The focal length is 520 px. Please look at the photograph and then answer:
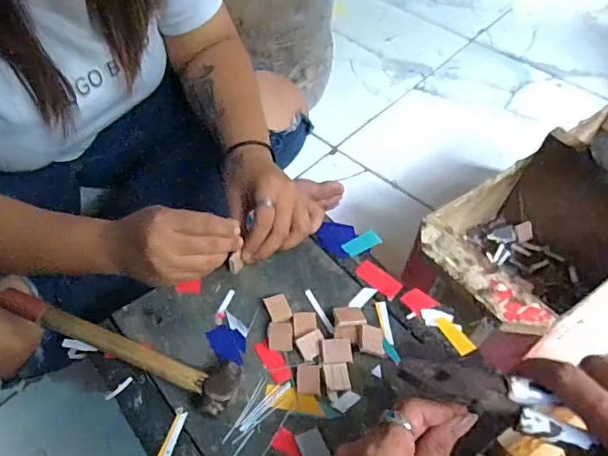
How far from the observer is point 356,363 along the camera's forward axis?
443 mm

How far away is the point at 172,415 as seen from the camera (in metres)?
0.406

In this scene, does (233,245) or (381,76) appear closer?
(233,245)

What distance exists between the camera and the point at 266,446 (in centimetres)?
39.9

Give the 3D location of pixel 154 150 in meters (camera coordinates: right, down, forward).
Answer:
(-0.207, -0.107, 0.700)

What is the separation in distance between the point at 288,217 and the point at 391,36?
2.336 ft

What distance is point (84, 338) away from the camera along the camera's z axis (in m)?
0.425

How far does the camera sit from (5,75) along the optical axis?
45.0 centimetres

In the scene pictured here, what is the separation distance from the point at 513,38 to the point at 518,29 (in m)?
0.029

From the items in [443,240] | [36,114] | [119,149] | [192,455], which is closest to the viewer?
[192,455]

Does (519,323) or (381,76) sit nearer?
(519,323)

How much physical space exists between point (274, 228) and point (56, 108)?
0.255m

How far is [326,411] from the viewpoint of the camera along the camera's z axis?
1.378ft

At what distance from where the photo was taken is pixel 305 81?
2.700ft

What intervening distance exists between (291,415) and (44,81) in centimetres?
39.3

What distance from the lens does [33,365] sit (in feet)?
1.585

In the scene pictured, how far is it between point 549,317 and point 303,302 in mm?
231

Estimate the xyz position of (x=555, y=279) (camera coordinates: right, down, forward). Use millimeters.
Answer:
(292, 64, 673)

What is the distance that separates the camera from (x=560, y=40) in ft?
3.526

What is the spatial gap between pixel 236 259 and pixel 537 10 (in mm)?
927

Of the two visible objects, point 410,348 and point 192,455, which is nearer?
point 192,455

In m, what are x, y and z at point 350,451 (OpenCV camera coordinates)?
(0.029, 0.147, 0.342)

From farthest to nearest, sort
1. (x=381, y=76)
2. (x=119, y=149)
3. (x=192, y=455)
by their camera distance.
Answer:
1. (x=381, y=76)
2. (x=119, y=149)
3. (x=192, y=455)
